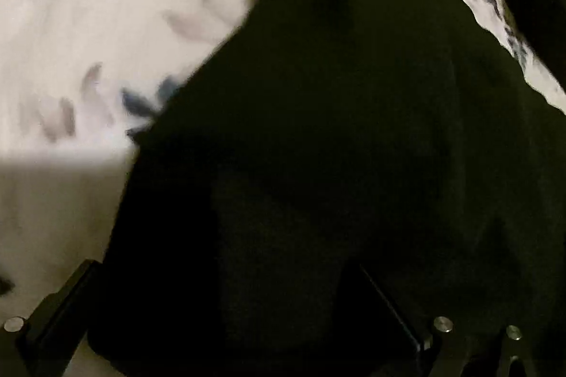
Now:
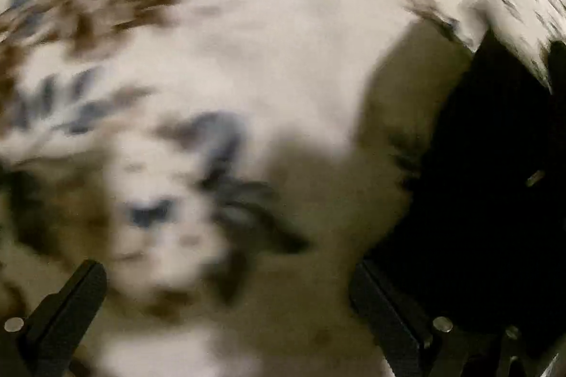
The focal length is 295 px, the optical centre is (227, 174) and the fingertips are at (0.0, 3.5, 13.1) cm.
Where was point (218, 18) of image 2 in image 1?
out of view
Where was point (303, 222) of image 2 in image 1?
[3, 258]
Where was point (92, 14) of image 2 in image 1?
out of view
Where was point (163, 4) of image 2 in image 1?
out of view
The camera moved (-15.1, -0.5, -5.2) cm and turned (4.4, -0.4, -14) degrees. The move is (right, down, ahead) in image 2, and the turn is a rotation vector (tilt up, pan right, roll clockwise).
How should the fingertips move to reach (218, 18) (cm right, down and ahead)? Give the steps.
Same point in image 1: out of view, so can't triangulate
Estimated depth ≈ 17.6 cm
Right of the camera ≈ -0.6 cm
Down from the camera ≈ -10.3 cm
Offset = (right, down, depth) - fingertips = (-0.6, -10.3, 17.6) - (0.0, 3.5, 13.1) = (-0.6, -13.8, 4.5) cm
Between the fingers? no
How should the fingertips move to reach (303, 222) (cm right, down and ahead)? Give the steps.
Same point in image 1: (3, 258)
Lens distortion: too large to triangulate
Estimated depth ≈ 15.3 cm
Right of the camera ≈ 4.1 cm
Down from the camera ≈ 2.6 cm
Offset = (right, down, depth) - fingertips = (4.1, 2.6, 15.3) - (0.0, 3.5, 13.1) = (4.1, -0.9, 2.2) cm
Between the fingers? no
